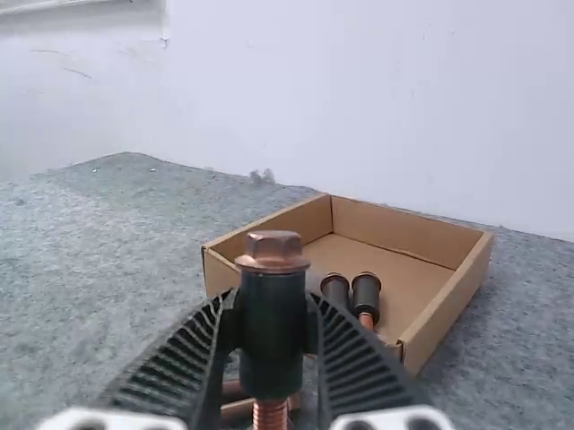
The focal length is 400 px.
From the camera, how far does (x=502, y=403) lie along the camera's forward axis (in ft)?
0.659

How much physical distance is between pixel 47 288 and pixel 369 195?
0.324m

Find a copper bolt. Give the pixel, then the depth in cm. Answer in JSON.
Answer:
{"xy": [272, 252], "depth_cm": 11.4}

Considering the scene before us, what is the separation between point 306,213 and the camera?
34.5 cm

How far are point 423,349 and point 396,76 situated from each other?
286 mm

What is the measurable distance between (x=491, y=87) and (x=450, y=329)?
23.2 centimetres

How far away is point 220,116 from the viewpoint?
1.778 feet

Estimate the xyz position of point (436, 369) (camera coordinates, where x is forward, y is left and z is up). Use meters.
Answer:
(0.221, -0.076, -0.084)

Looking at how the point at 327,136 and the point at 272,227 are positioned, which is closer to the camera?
the point at 272,227

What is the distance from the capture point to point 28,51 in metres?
0.726

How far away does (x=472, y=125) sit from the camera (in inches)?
15.13

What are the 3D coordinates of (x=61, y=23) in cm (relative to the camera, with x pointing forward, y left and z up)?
(65.1, 37.8, 30.9)

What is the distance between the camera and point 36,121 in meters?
0.791

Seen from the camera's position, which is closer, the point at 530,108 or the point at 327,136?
the point at 530,108

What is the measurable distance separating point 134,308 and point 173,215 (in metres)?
0.164

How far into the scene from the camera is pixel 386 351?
0.304ft

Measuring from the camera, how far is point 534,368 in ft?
0.728

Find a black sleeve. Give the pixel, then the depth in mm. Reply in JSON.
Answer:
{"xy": [270, 331], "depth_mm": 113}

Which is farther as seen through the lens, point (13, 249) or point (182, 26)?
point (182, 26)
